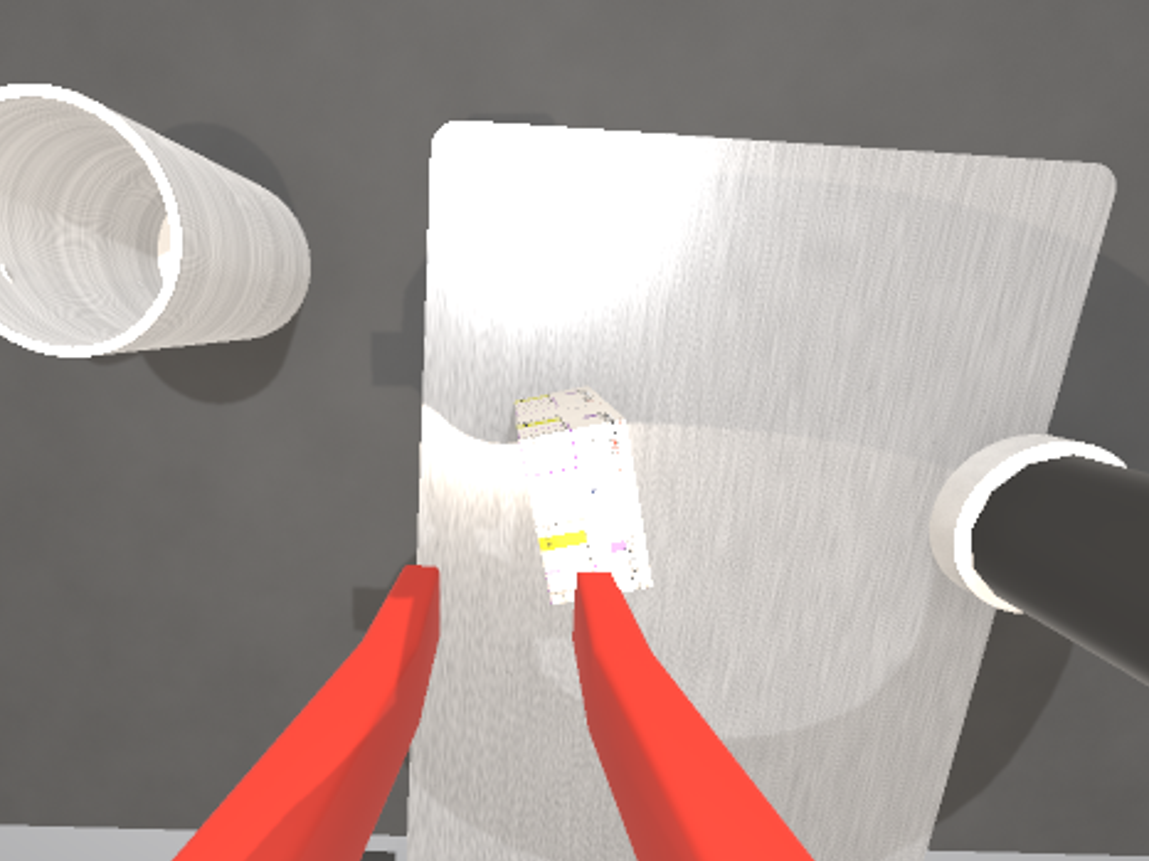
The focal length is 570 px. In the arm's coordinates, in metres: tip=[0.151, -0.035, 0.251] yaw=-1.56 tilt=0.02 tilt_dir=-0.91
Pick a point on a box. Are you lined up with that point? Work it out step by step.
Box: at (583, 489)
Where the gripper would land: (505, 436)
Error right in the picture ≈ 0.027 m
Error up in the picture ≈ 0.002 m
Picture right, in the arm's axes = (cos(yaw), sin(yaw)) = (cos(-1.56), sin(-1.56)) = (0.011, -1.000)
Picture up, in the arm's axes = (-sin(yaw), cos(yaw)) = (1.000, 0.011)
Move = error right * picture right + error up * picture up = 0.027 * (0.011, -1.000) + 0.002 * (1.000, 0.011) = (0.002, -0.027) m
New position = tip + move = (0.151, -0.035) + (0.002, -0.027) = (0.153, -0.062) m
Distance to move = sqrt(0.002^2 + (-0.027)^2) = 0.027 m
Lined up (within 0.02 m)? 0.027 >= 0.02, so no
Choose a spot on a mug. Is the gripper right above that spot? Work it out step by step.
Mug: at (97, 230)
Where the gripper would land: (505, 436)
Error right in the picture ≈ -0.167 m
Error up in the picture ≈ 0.091 m
Picture right, in the arm's axes = (cos(yaw), sin(yaw)) = (cos(-1.56), sin(-1.56)) = (0.011, -1.000)
Picture up, in the arm's axes = (-sin(yaw), cos(yaw)) = (1.000, 0.011)
Move = error right * picture right + error up * picture up = -0.167 * (0.011, -1.000) + 0.091 * (1.000, 0.011) = (0.089, 0.168) m
New position = tip + move = (0.151, -0.035) + (0.089, 0.168) = (0.240, 0.133) m
Distance to move = sqrt(0.089^2 + 0.168^2) = 0.190 m
Lined up (within 0.02 m)? 0.190 >= 0.02, so no
